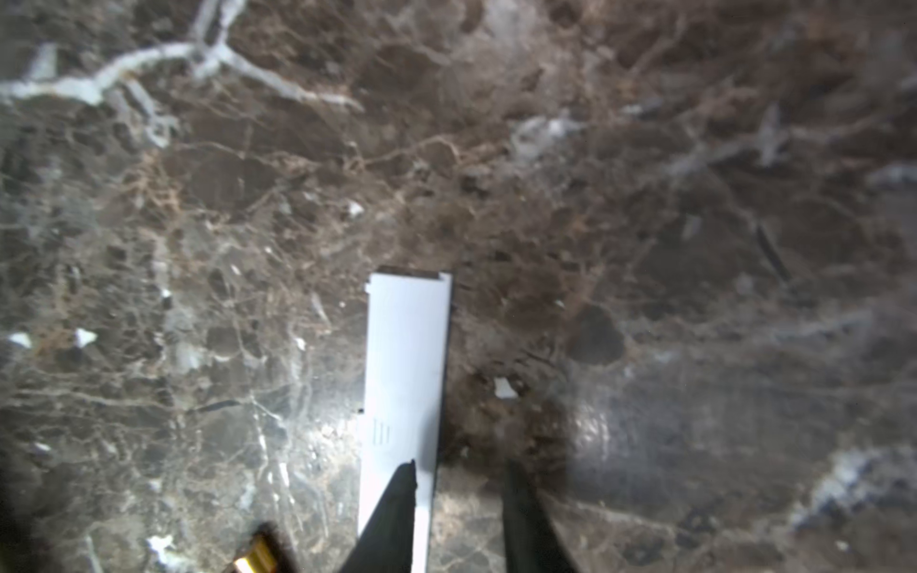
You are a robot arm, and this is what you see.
With the gripper as reference, the thin white plastic battery cover at [404, 356] sits to the left.
In the camera picture, the jaws need to travel toward the thin white plastic battery cover at [404, 356] by going up.
The thin white plastic battery cover at [404, 356] lies ahead of the gripper tips, along the gripper axis, by 2 centimeters.
